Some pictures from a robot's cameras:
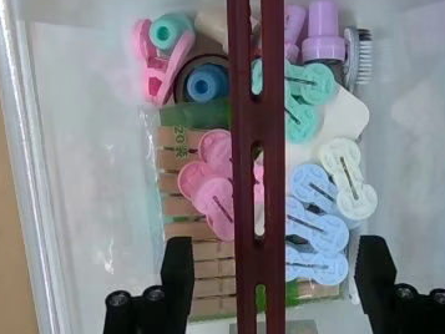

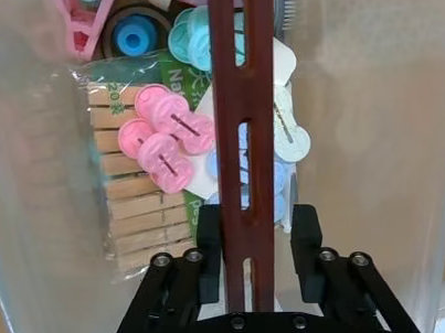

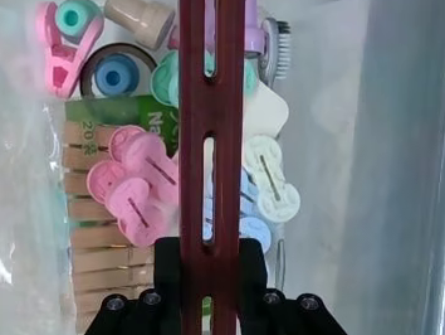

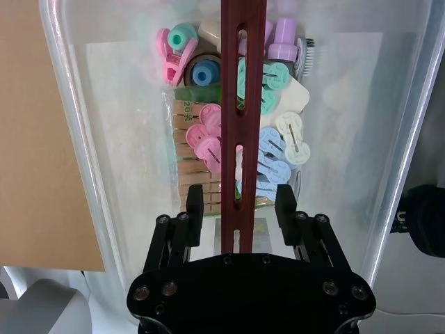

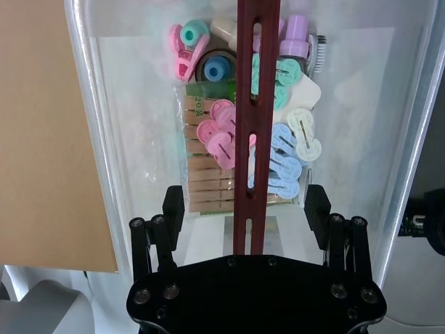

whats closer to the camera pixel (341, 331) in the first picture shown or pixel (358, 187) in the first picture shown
pixel (358, 187) in the first picture shown
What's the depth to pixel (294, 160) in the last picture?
approx. 25.8 cm
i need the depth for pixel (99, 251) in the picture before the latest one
approx. 45.9 cm
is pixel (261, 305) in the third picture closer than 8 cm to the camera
no
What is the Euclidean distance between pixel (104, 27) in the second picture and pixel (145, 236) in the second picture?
approx. 14.9 cm
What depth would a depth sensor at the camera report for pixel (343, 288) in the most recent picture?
approx. 11.0 cm
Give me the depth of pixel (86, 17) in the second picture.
approx. 27.3 cm
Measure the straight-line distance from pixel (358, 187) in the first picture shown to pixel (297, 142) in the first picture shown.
approx. 4.4 cm
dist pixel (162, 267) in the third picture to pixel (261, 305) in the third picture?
approx. 3.4 cm
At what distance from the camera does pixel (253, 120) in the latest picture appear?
approx. 14.7 cm
